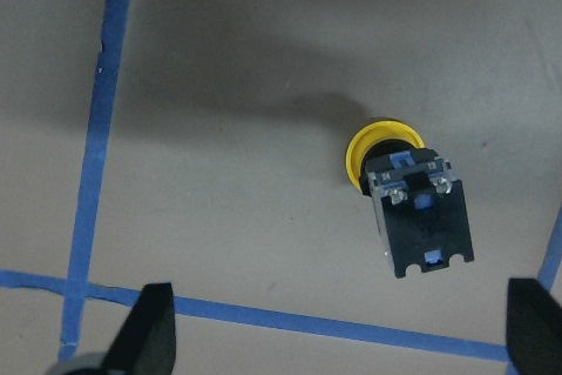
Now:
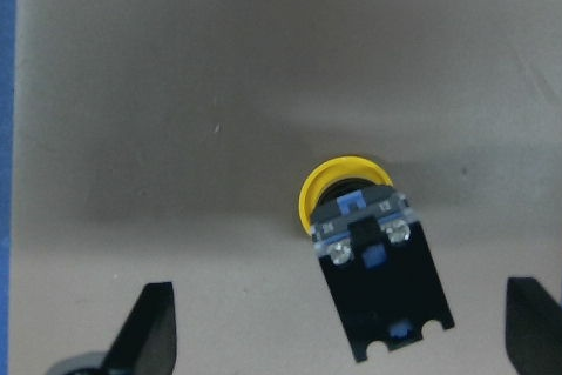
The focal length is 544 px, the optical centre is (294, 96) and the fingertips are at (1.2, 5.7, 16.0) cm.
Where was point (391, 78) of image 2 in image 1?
[437, 62]
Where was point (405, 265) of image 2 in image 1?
[444, 211]
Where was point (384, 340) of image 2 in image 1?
[419, 264]
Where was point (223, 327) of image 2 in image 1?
[269, 245]
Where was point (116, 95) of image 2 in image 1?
[208, 47]
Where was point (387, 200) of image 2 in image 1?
[434, 161]
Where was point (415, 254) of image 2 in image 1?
[454, 204]
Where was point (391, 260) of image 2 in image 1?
[435, 206]
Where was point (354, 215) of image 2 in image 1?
[408, 169]
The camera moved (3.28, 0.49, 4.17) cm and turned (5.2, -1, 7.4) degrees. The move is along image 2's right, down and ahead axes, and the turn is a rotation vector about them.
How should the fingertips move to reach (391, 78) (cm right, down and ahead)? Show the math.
Same point in image 1: (437, 62)
Lens distortion: small
Without the rotation = (437, 62) rotated by (-5.2, 1, -7.4) degrees = (444, 92)
Shift in x = 444 − 391 = 53 px
Pixels from centre = 444 − 294 = 150 px
Depth = (focal length × move right − pixels from centre × move ahead) ÷ shift = (544 × 3.28 − 150 × 4.17) ÷ 53 = (1784.32 − 625.5) ÷ 53 = 1158.82 ÷ 53 = 21.9 cm
Right of the camera = (x − centre x) × depth ÷ focal length = (391 − 294) × 21.9 ÷ 544 = 3.9 cm
Down from the camera = (y − centre y) × depth ÷ focal length = (78 − 96) × 21.9 ÷ 544 = -0.7 cm
Offset = (right, down, depth) − fingertips = (3.9, -0.7, 21.9) − (1.2, 5.7, 16.0) = (2.7, -6.4, 5.9) cm
Is that point where the fingertips would close? no
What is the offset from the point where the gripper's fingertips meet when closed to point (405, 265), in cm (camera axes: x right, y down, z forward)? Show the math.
Same point in image 1: (444, 211)
Lens distortion: small
Without the rotation = (444, 211) rotated by (-5.2, 1, -7.4) degrees = (475, 243)
Shift in x = 475 − 405 = 70 px
Pixels from centre = 475 − 294 = 181 px
Depth = (focal length × move right − pixels from centre × move ahead) ÷ shift = (544 × 3.28 − 181 × 4.17) ÷ 70 = (1784.32 − 754.77) ÷ 70 = 1029.55 ÷ 70 = 14.7 cm
Right of the camera = (x − centre x) × depth ÷ focal length = (405 − 294) × 14.7 ÷ 544 = 3.0 cm
Down from the camera = (y − centre y) × depth ÷ focal length = (265 − 96) × 14.7 ÷ 544 = 4.6 cm
Offset = (right, down, depth) − fingertips = (3.0, 4.6, 14.7) − (1.2, 5.7, 16.0) = (1.8, -1.1, -1.3) cm
Is that point where the fingertips would close? maybe
